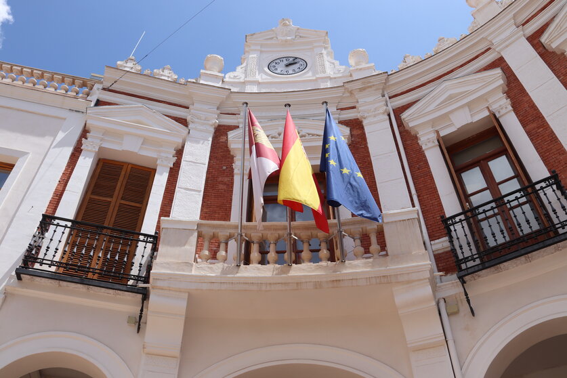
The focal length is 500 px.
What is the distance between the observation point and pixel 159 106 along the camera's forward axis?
10719 mm

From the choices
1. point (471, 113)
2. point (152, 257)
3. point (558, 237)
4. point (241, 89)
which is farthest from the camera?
point (241, 89)

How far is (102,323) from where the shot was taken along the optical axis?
7.04 metres

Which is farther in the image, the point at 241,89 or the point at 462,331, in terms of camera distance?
the point at 241,89

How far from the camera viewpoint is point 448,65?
33.7 feet

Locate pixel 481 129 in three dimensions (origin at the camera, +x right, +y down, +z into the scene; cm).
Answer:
(370, -110, 933)

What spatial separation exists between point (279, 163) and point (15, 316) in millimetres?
4504

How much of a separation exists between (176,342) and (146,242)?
1777mm

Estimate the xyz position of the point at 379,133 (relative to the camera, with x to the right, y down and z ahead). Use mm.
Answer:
(1908, -1117, 10000)

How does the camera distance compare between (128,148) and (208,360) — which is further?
(128,148)

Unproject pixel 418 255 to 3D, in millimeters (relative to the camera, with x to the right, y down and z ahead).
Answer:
(1819, 887, 6719)

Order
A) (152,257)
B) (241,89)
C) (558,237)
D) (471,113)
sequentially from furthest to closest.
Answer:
(241,89) > (471,113) > (152,257) > (558,237)

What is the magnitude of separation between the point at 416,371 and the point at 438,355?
1.16 ft

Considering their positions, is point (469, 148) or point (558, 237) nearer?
point (558, 237)

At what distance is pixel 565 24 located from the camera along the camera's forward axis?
868 cm

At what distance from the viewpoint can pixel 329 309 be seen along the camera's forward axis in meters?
7.05

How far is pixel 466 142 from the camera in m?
9.44

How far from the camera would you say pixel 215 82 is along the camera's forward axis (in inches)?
459

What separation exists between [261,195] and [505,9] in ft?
20.8

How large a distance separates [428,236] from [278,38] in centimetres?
714

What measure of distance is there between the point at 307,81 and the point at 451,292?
6.51 meters

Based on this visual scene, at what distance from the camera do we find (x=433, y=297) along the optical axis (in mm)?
6594

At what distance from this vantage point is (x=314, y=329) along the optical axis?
711 cm
